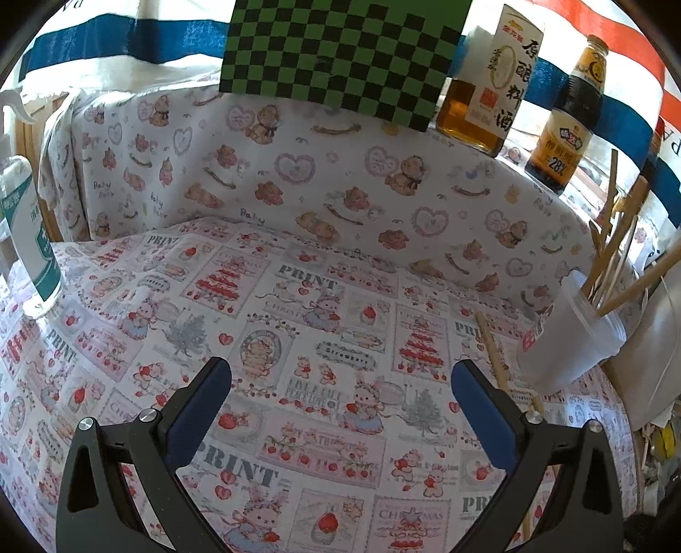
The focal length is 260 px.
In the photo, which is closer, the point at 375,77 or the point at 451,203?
the point at 375,77

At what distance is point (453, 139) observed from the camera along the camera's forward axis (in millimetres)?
188

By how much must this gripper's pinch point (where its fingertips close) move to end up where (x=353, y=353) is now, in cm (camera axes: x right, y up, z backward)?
(1.1, -1.6, -5.6)

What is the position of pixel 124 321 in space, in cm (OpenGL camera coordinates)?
(-16.5, -2.8, -14.9)

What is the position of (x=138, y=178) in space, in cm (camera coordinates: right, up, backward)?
(-25.2, 13.2, -23.7)

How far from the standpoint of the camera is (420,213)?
0.229m

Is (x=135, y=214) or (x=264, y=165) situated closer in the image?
(x=264, y=165)

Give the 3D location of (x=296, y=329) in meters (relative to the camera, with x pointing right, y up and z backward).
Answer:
(-0.031, -0.034, -0.190)

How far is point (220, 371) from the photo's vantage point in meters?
0.093

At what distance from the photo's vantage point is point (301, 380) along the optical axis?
161 mm

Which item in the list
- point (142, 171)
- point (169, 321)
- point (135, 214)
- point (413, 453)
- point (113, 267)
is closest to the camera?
point (413, 453)

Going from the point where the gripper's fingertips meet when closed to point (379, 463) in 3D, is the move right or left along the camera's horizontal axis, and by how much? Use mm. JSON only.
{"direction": "right", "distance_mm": 24}

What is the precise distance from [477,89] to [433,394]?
0.254 metres

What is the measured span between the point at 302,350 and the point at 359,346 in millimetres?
44

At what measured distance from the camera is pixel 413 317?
0.229m

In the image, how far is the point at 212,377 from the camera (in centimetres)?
8.7

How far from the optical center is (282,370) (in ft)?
0.536

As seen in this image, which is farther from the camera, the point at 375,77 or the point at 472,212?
the point at 472,212

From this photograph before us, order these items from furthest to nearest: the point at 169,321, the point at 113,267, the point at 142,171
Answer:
the point at 142,171 > the point at 113,267 > the point at 169,321

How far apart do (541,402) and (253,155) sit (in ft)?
1.207

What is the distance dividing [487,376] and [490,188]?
0.172 metres

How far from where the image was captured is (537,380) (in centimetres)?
19.0

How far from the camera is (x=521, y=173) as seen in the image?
0.199 meters

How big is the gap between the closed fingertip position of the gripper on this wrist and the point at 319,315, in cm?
7.7

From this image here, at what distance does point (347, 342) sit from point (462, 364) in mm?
107

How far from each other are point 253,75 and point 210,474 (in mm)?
269

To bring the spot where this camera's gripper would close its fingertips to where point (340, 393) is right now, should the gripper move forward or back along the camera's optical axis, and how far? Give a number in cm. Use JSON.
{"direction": "forward", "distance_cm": 3.0}
